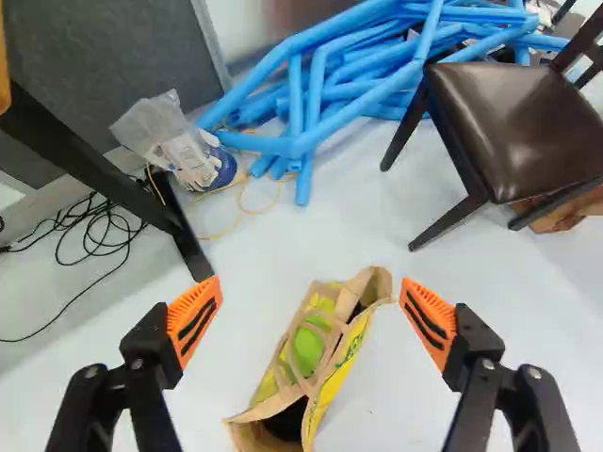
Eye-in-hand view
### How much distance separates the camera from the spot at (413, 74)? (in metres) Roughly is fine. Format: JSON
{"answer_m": 0.90}

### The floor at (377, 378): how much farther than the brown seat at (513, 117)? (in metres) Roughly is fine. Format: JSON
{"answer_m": 0.18}

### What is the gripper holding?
The gripper isn't holding anything; its orange fingers are open.

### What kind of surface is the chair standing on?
The chair is standing on a smooth, pale floor.

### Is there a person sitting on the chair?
No, nobody is sitting on the chair.

